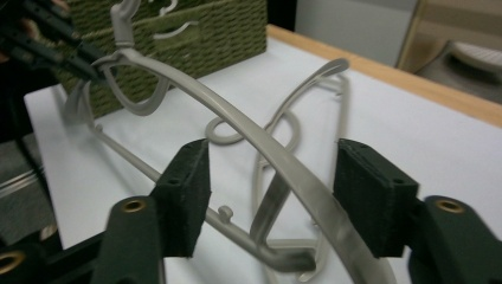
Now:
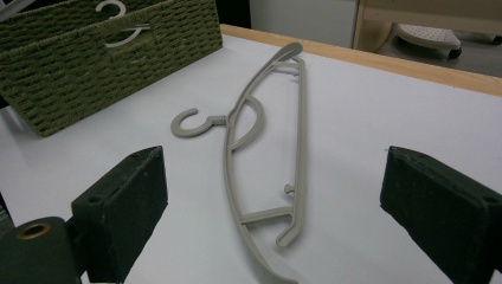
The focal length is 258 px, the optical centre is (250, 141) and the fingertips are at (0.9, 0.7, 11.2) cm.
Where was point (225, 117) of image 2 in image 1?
[260, 129]
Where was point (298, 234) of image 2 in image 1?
[320, 271]
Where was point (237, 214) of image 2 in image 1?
[261, 239]
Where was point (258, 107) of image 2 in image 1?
[295, 123]
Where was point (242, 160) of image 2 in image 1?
[271, 178]
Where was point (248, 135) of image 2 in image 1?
[282, 152]
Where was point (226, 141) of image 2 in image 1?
[259, 155]
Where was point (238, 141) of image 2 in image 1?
[271, 157]
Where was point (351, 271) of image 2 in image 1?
out of view
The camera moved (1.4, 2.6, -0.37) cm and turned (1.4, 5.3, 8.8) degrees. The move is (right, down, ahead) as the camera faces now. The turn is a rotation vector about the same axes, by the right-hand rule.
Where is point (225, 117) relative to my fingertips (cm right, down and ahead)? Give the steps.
Match in image 1: (260, 129)
Lens distortion: small
Without the rotation = (260, 129) rotated by (-1.4, -5.3, -8.8) degrees = (235, 136)
Shift in y = 136 - 117 = 19 px
Pixels from centre = 136 - 141 = -5 px
Depth = (focal length * move down - pixels from centre * move ahead) / shift = (258 * 2.6 - (-5) * (-0.37)) / 19 = (670.8 - 1.85) / 19 = 668.95 / 19 = 35.2 cm
Right of the camera = (x - centre x) * depth / focal length = (225 - 250) * 35.2 / 258 = -3.4 cm
Down from the camera = (y - centre y) * depth / focal length = (117 - 141) * 35.2 / 258 = -3.3 cm
Offset = (right, down, depth) - fingertips = (-3.4, -3.3, 35.2) - (0.9, 0.7, 11.2) = (-4.3, -4.0, 24.0) cm
Between the fingers? no
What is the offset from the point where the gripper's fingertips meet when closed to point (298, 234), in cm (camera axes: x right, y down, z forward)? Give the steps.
Match in image 1: (320, 271)
Lens distortion: small
Without the rotation = (320, 271) rotated by (-1.4, -5.3, -8.8) degrees = (315, 265)
Shift in y = 265 - 234 = 31 px
Pixels from centre = 265 - 141 = 124 px
Depth = (focal length * move down - pixels from centre * move ahead) / shift = (258 * 2.6 - 124 * (-0.37)) / 31 = (670.8 - (-45.88)) / 31 = 716.68 / 31 = 23.1 cm
Right of the camera = (x - centre x) * depth / focal length = (298 - 250) * 23.1 / 258 = 4.3 cm
Down from the camera = (y - centre y) * depth / focal length = (234 - 141) * 23.1 / 258 = 8.3 cm
Offset = (right, down, depth) - fingertips = (4.3, 8.3, 23.1) - (0.9, 0.7, 11.2) = (3.4, 7.6, 11.9) cm
Between the fingers? no
